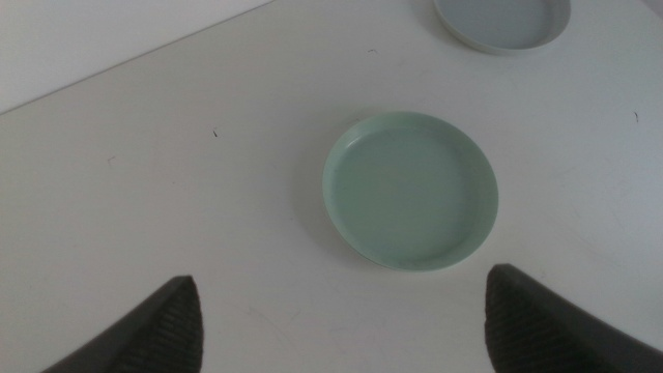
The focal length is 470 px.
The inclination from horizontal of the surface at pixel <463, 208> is 20 deg.
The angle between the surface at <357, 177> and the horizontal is 7 deg.
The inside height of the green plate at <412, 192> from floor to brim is 24 millimeters.
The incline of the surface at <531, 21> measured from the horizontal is 1 deg.
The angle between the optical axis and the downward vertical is 28 deg.
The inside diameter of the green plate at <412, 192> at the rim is 179 millimeters.
